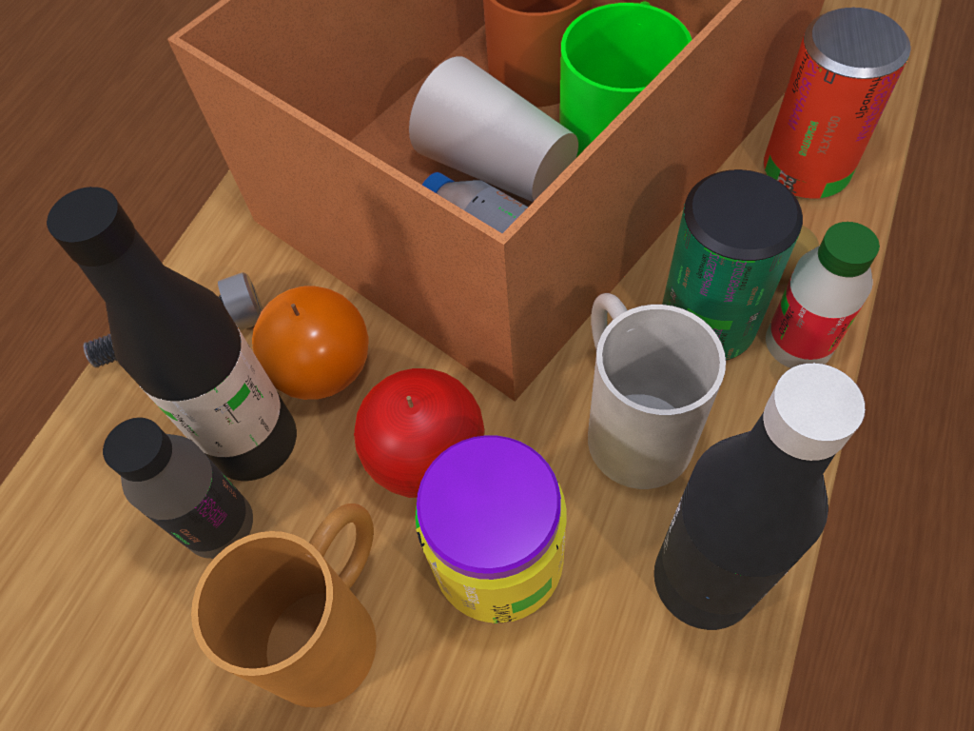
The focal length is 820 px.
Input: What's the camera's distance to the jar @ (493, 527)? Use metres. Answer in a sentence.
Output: The estimated depth of the jar @ (493, 527) from the camera is 0.400 m.
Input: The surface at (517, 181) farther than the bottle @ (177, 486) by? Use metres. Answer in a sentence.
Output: The difference in camera distance, the surface at (517, 181) minus the bottle @ (177, 486), is 0.152 m.
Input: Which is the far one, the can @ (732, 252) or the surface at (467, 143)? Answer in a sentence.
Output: Of the can @ (732, 252) and the surface at (467, 143), the more remote from the camera is the surface at (467, 143).
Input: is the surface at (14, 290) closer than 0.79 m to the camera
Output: no
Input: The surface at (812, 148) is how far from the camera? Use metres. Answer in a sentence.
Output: From the look of it, the surface at (812, 148) is 0.571 m from the camera.
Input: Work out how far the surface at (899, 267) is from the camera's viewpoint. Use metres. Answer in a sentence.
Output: In camera coordinates, the surface at (899, 267) has a depth of 1.528 m.
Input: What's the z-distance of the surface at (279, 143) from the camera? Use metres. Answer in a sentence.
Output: From the lens, the surface at (279, 143) is about 0.494 m away.
